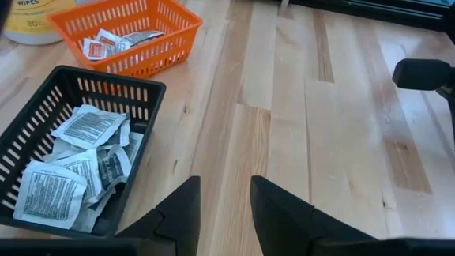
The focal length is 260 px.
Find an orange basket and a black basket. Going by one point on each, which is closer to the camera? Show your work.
Orange basket: pixel (124, 16), depth ~ 36.2 cm
Black basket: pixel (74, 87), depth ~ 27.0 cm
Compare the depths: 27.0 < 36.2
Answer: black basket
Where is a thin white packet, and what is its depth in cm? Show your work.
Location: (52, 186)
Opposite edges: (20, 188), (80, 202)
Size in pixels = sqrt((80 - 20)**2 + (202 - 188)**2) = 62 px
True size ~ 5.2 cm
Depth = focal length * true size / size in pixels = 260 * 5.2 / 62 = 21.8 cm
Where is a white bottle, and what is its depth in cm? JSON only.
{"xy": [29, 30], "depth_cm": 33.7}
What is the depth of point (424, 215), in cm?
25.8
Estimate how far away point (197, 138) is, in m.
0.29
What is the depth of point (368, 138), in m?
0.31
